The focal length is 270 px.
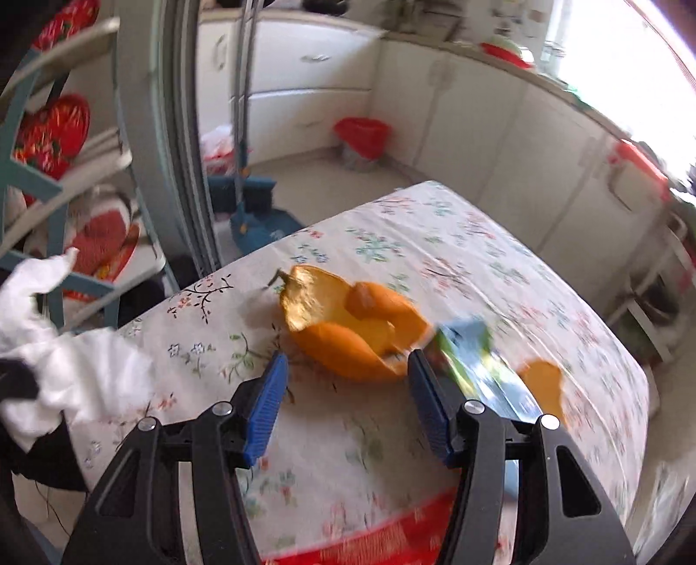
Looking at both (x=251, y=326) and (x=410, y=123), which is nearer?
(x=251, y=326)

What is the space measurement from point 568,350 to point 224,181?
0.777 metres

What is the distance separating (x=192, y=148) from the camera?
0.374 metres

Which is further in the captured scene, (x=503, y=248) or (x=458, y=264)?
(x=503, y=248)

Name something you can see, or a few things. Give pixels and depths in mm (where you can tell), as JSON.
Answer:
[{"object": "floral tablecloth", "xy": [456, 269], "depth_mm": 256}, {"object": "large orange peel", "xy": [348, 330]}, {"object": "blue drink carton", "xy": [478, 369]}]

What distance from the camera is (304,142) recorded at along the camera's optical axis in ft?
3.703

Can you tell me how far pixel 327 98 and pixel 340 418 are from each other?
4.320 feet

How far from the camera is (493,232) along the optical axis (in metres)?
0.320

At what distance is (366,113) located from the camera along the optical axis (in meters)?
1.236

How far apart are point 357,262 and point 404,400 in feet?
0.410

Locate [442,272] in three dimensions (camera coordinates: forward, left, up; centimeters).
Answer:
(24.9, -9.2, 1.8)

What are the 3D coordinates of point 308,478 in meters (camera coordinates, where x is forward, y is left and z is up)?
(0.121, 0.022, -0.104)

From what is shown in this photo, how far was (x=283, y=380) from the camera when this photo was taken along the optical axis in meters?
0.105

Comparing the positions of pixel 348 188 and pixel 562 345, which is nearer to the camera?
pixel 562 345

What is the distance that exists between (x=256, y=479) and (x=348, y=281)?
161mm

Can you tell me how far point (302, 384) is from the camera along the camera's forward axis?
158 millimetres

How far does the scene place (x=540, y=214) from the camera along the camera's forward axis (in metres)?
0.904

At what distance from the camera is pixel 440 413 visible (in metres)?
0.073
